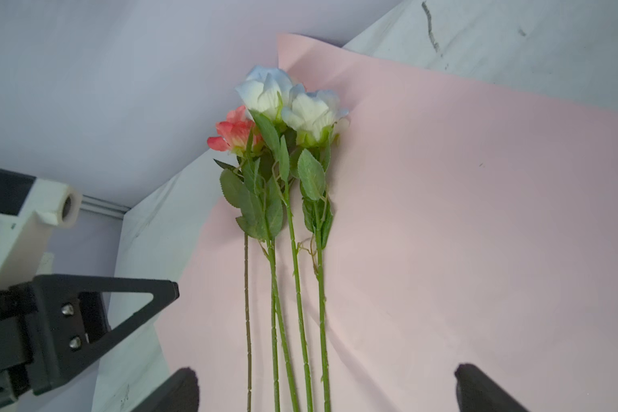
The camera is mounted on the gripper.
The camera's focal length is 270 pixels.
1. For the paper at [519, 253] to come early in a sideways sweep across the picture, which side should the sweep start on, right or left?
right
2. Suppose you stand behind the camera facing the same way. Which shoulder, left or right, is the paper at [519, 253] farther from?
left
